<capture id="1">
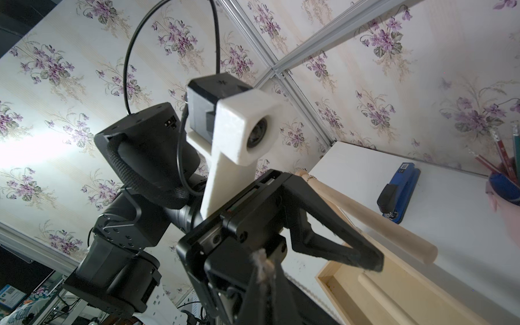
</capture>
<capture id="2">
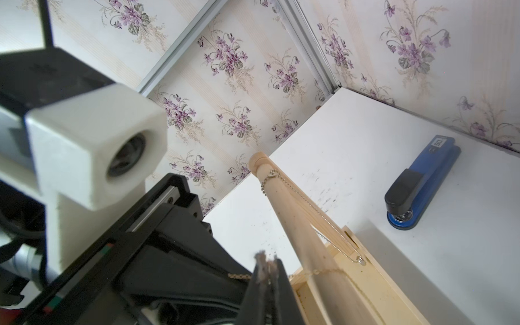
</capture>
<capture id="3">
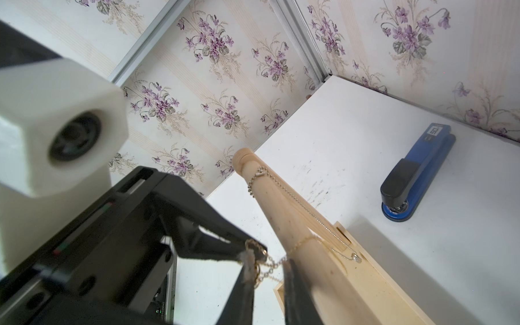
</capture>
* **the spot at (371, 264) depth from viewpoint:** 0.277 m
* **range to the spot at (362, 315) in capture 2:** 0.083 m
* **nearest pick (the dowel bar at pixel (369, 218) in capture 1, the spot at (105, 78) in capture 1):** the dowel bar at pixel (369, 218) in capture 1
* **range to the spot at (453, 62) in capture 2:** 0.273 m
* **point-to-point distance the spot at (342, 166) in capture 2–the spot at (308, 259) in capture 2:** 0.369 m
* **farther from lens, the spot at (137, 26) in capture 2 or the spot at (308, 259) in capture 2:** the spot at (137, 26) in capture 2
